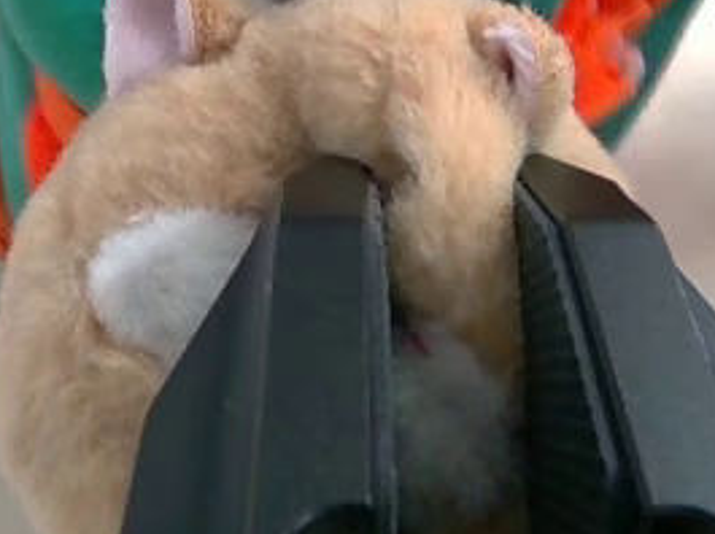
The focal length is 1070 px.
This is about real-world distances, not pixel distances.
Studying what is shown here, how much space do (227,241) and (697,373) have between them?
4.2cm

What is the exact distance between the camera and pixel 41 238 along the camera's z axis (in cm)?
10.4

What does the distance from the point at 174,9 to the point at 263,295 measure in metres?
0.048

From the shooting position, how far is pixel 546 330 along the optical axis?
0.254 feet

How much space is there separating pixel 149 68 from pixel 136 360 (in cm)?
3.2

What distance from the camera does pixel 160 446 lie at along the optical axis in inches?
2.66

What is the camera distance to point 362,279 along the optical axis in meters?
0.074

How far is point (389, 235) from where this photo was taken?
8.7cm

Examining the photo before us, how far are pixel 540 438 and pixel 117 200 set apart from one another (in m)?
0.044

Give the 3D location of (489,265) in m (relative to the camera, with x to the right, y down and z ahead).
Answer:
(0.010, 0.000, 0.087)

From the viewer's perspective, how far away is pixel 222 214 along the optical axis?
9.5cm

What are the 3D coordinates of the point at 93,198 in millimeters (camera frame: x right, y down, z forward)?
(-25, -7, 99)

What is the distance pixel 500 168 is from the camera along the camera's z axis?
0.090m

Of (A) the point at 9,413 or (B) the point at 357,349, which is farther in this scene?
(A) the point at 9,413

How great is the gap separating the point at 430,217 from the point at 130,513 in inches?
1.36

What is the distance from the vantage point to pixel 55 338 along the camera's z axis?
0.328 feet

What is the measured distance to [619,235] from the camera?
0.078m

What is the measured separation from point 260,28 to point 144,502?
0.175ft

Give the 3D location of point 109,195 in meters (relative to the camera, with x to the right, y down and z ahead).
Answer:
(-0.023, -0.007, 0.098)
